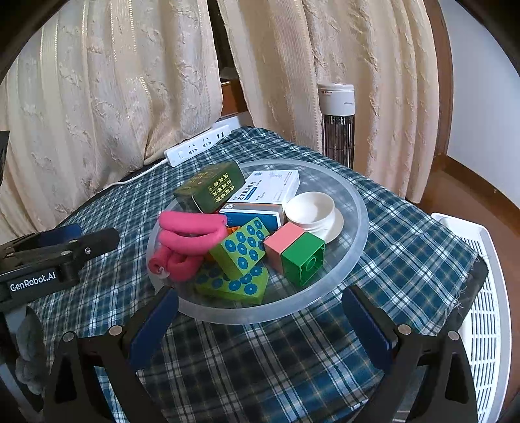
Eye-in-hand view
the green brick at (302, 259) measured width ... 4.2 centimetres
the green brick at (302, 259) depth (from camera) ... 14.2 centimetres
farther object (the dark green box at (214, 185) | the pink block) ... The dark green box
